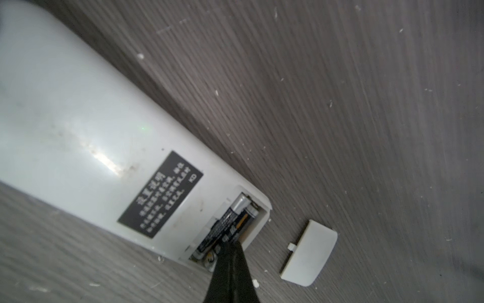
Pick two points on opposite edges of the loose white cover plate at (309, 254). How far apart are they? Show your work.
Physical size: about 4.8 cm
Opposite edges: (292, 282), (321, 224)
Size in the image = sqrt((321 - 292)^2 + (282 - 224)^2) = 65 px
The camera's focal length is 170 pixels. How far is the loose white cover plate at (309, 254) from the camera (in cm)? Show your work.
Depth = focal length * physical size / size in the image = 170 * 4.8 / 65 = 12.6 cm
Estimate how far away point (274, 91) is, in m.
0.098
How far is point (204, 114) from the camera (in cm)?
8.9
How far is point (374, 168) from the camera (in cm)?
14.0
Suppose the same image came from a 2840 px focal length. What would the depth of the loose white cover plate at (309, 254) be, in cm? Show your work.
Depth = focal length * physical size / size in the image = 2840 * 4.8 / 65 = 209.7 cm
